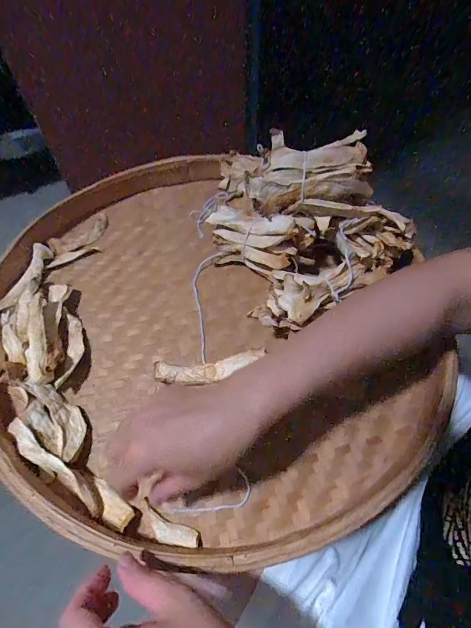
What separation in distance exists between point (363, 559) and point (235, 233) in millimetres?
385

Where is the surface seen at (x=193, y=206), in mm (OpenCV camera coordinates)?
(-71, -184, 575)

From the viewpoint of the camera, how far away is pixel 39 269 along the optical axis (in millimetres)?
474

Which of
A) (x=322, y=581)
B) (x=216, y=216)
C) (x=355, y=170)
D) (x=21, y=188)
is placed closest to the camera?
(x=322, y=581)

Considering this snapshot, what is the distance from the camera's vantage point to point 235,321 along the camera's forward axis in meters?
0.424

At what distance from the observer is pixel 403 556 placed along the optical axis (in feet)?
1.055

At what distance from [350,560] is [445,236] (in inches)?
15.12

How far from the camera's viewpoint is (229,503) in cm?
32.2

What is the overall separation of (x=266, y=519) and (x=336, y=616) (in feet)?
0.308

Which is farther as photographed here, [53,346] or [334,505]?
[53,346]

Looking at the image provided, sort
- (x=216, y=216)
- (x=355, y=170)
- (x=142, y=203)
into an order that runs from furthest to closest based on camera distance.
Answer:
(x=142, y=203), (x=216, y=216), (x=355, y=170)

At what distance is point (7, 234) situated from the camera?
1470mm

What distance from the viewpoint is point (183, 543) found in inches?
11.94

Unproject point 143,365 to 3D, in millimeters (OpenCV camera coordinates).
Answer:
(-110, 62, 399)

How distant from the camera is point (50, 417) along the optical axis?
357mm

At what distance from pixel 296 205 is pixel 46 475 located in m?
0.404

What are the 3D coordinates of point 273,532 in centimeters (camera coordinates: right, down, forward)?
(3.5, 20.4, 31.2)

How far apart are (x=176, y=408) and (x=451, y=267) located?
0.834ft

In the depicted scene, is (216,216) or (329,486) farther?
(216,216)

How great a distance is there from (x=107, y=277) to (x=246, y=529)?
0.361 metres

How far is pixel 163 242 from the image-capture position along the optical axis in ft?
1.688

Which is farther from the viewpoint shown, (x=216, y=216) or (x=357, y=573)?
(x=216, y=216)

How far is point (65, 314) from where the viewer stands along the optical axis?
0.432 metres
